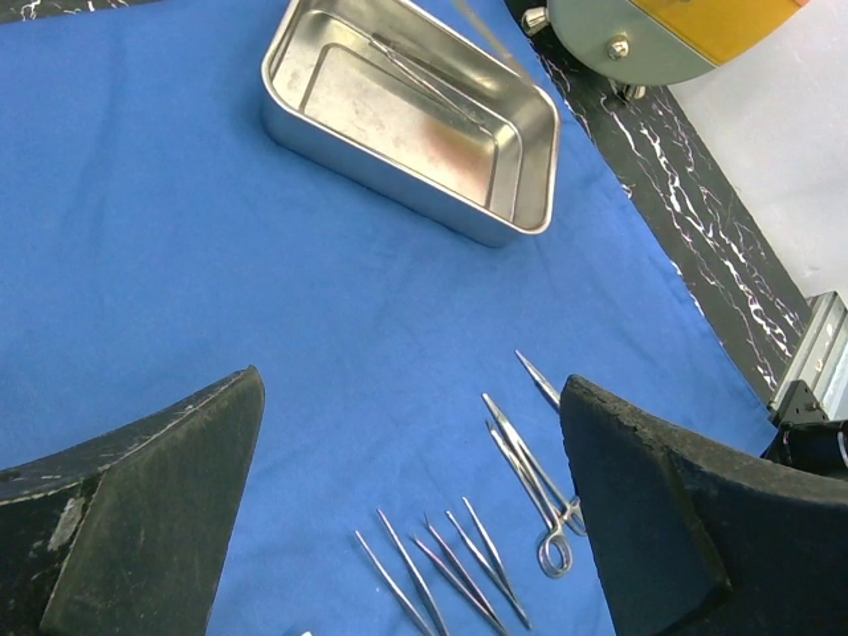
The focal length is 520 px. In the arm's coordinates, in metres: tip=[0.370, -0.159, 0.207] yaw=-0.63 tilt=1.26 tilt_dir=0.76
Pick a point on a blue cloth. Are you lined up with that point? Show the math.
Blue cloth: at (178, 252)
Going straight down, the gripper lands at: (254, 447)
Error right in the image ~ -0.057 m
Error up in the image ~ 0.112 m
Image right, in the arm's axes = (cos(yaw), sin(yaw)) = (cos(-0.63), sin(-0.63)) = (0.808, -0.589)
Image up, in the arm's axes = (-sin(yaw), cos(yaw)) = (0.589, 0.808)
Move = error right * image right + error up * image up = -0.057 * (0.808, -0.589) + 0.112 * (0.589, 0.808) = (0.020, 0.124) m
New position = tip + move = (0.370, -0.159) + (0.020, 0.124) = (0.390, -0.035) m
Length of the move = sqrt(0.020**2 + 0.124**2) = 0.126 m
Lined up (within 0.02 m)? 0.126 >= 0.02, so no
